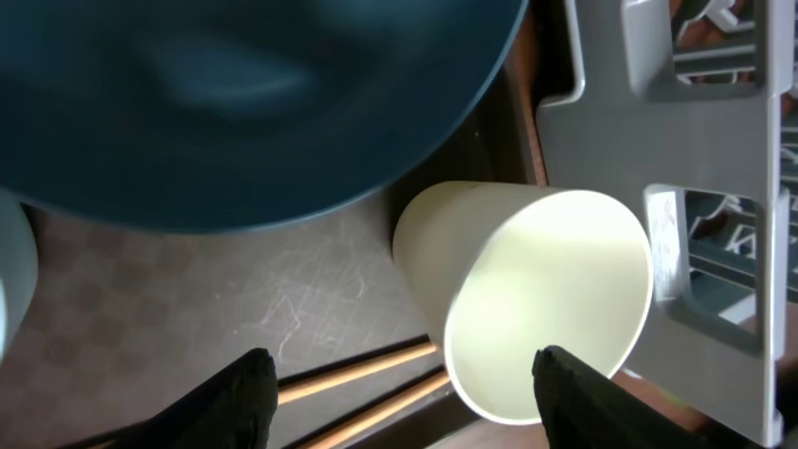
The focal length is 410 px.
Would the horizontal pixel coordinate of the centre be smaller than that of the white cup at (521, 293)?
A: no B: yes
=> B
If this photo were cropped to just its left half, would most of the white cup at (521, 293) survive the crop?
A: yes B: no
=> B
